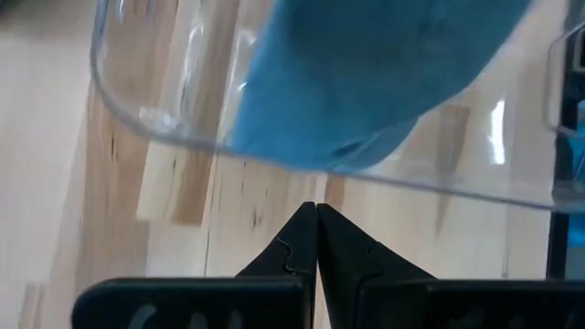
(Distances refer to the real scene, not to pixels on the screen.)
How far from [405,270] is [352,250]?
13mm

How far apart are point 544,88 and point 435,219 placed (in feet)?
0.578

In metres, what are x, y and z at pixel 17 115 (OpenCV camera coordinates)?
(-0.182, -0.034, 0.192)

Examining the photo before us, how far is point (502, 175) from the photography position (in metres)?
0.274

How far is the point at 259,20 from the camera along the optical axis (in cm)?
22.8

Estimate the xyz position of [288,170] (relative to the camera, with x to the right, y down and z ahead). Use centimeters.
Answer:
(-0.5, 0.3, 23.0)

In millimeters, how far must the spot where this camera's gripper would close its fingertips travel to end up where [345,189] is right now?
134

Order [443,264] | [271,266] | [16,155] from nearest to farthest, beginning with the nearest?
1. [271,266]
2. [16,155]
3. [443,264]

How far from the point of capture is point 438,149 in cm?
25.9

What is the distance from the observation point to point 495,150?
10.74 inches

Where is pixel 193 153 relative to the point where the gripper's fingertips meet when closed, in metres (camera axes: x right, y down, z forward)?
(-0.084, -0.029, 0.106)

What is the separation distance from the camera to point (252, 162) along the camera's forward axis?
0.736 ft

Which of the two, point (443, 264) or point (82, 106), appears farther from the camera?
point (443, 264)

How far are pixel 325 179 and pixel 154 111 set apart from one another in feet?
0.451

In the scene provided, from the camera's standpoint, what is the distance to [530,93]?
0.930ft

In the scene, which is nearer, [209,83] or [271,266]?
[271,266]

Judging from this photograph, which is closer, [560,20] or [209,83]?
[209,83]

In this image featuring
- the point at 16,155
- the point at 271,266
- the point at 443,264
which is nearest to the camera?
the point at 271,266

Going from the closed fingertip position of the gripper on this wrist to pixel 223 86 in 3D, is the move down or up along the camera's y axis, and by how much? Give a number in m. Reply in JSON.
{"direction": "up", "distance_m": 0.079}

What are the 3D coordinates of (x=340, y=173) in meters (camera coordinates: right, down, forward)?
(0.037, 0.005, 0.239)

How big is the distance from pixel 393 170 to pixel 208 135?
15.2 cm

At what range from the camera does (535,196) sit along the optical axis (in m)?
0.282

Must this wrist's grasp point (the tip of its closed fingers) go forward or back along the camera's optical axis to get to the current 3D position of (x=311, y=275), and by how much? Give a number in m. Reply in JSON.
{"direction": "back", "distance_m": 0.051}

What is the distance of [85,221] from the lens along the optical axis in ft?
0.654

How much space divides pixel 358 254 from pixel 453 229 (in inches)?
9.20

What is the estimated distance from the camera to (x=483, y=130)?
0.886 ft

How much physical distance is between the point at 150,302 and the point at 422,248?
0.850 ft
